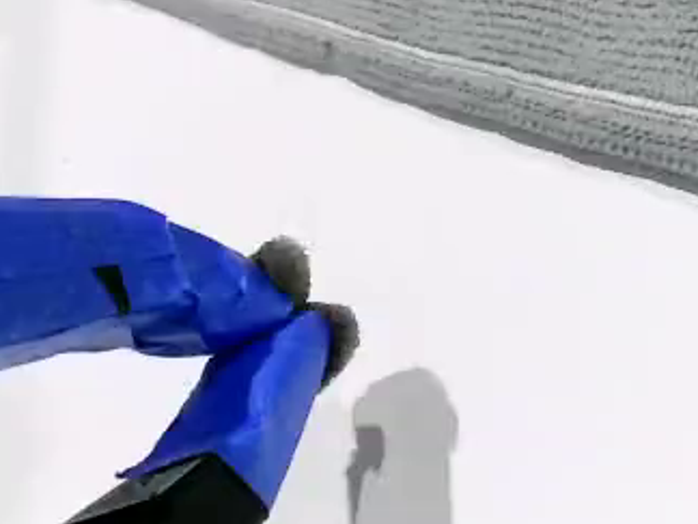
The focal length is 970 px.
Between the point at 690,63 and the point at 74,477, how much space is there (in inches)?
5.91

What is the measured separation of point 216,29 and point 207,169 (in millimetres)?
36

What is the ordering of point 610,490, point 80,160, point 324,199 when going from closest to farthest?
point 610,490, point 324,199, point 80,160

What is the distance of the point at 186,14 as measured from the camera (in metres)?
0.236

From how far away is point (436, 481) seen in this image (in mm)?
148

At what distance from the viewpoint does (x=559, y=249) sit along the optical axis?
144 mm

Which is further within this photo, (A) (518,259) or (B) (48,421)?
(B) (48,421)

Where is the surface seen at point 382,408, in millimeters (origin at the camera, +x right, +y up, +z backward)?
(6, -24, -160)

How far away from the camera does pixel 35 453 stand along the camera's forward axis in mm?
223

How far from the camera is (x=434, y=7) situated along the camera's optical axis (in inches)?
6.91

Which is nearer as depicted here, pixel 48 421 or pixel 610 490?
pixel 610 490

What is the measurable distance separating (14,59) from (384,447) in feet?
0.667

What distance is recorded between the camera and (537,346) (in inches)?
5.58

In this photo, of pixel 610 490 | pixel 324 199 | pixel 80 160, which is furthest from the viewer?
pixel 80 160

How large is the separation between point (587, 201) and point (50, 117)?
180mm

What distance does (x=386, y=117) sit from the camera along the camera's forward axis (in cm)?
17.8

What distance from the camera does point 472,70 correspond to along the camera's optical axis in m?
0.164

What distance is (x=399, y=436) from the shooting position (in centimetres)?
15.6

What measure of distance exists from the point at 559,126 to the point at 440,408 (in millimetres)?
47

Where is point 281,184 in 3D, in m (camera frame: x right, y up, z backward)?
(-0.013, 0.015, -0.194)

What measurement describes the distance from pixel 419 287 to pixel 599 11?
0.052m

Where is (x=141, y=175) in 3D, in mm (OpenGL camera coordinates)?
(-49, 20, -232)

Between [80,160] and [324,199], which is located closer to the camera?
[324,199]
